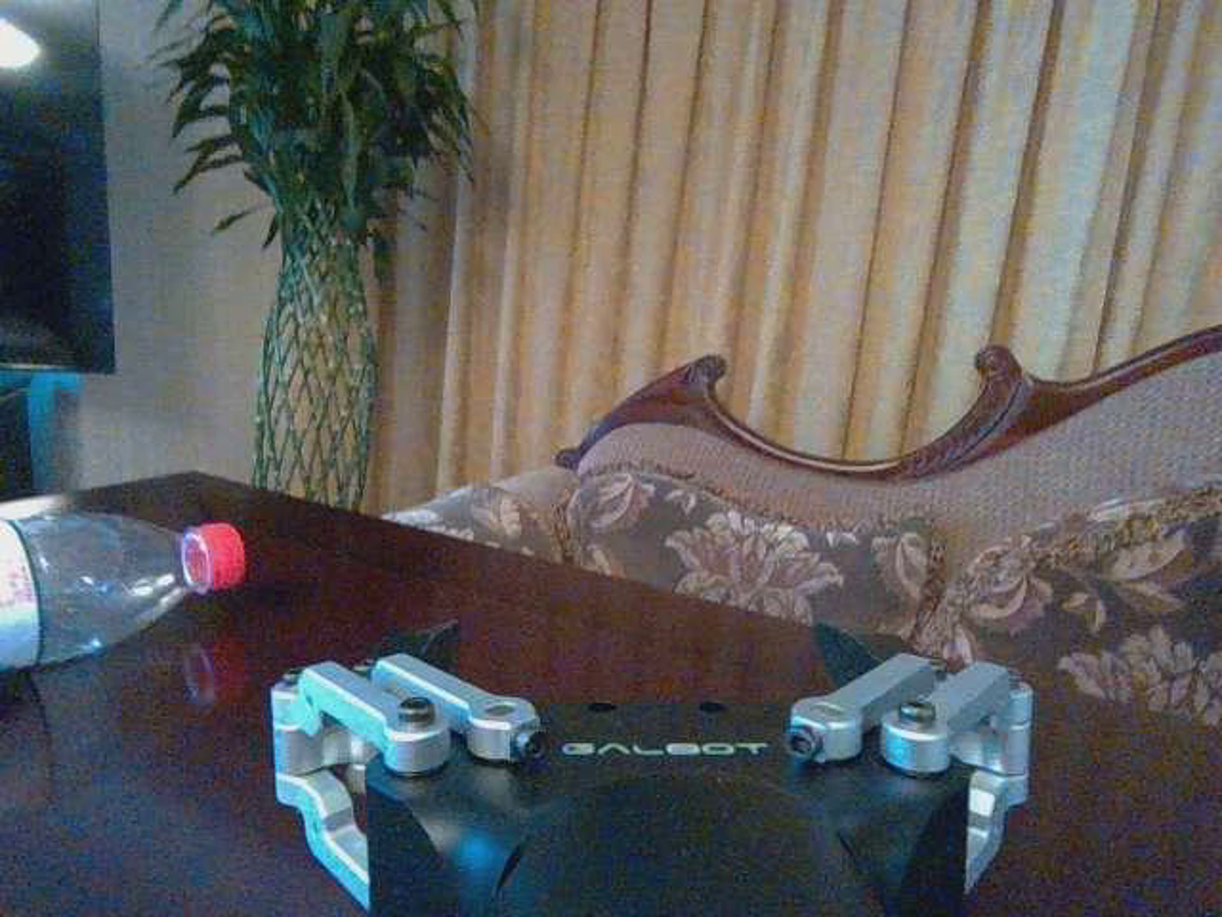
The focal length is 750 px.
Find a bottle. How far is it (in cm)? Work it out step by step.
Location: (86, 577)
Edges: (111, 515), (125, 637)
Span in the image = sqrt((125 - 111)^2 + (637 - 515)^2) = 123 px
Physical span ≈ 5.6 cm
Distance = focal length * physical span / span in the image = 750 * 5.6 / 123 = 34.1 cm
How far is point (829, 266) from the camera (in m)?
2.01
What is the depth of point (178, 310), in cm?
244.7
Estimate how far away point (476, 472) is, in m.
2.59
